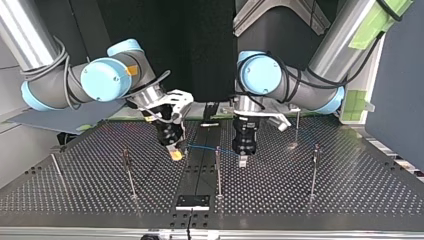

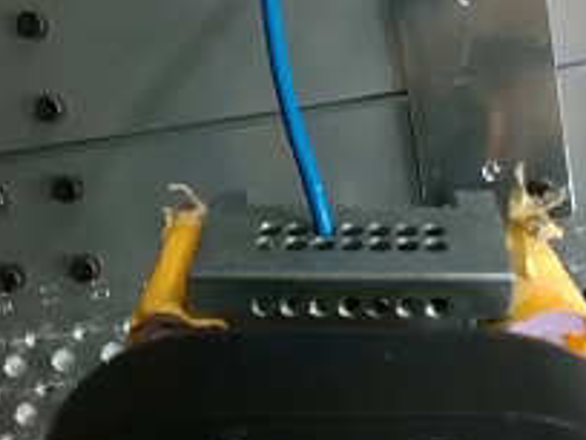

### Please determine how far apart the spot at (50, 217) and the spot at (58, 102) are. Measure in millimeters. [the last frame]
44 mm

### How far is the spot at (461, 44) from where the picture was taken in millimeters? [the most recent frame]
286 mm

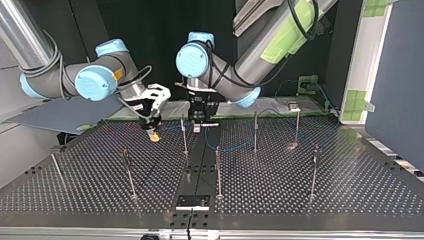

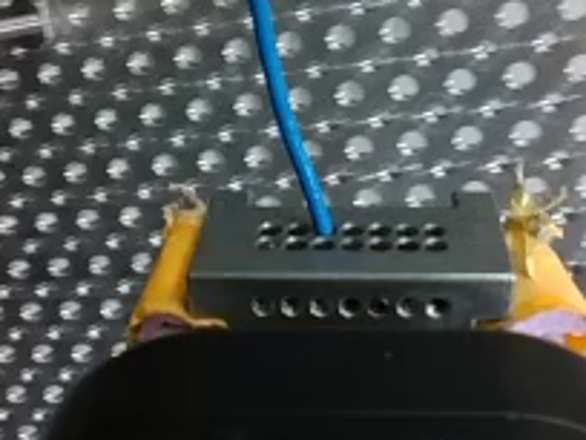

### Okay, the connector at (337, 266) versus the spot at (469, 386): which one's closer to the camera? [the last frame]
the spot at (469, 386)

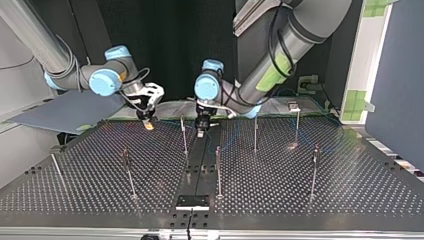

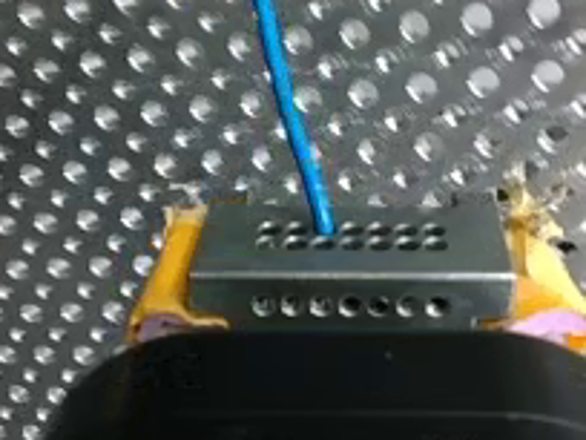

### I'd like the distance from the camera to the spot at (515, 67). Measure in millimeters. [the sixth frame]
261 mm

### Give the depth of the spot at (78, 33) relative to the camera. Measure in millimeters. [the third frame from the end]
333 mm

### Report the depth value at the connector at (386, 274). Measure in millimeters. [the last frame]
108 mm

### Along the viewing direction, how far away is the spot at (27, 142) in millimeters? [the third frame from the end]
357 mm

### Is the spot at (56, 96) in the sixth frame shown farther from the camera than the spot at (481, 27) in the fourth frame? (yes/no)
yes

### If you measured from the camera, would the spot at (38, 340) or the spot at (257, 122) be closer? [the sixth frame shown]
the spot at (257, 122)

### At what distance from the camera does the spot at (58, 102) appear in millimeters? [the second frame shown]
318 mm

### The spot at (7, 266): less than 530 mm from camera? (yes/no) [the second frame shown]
yes

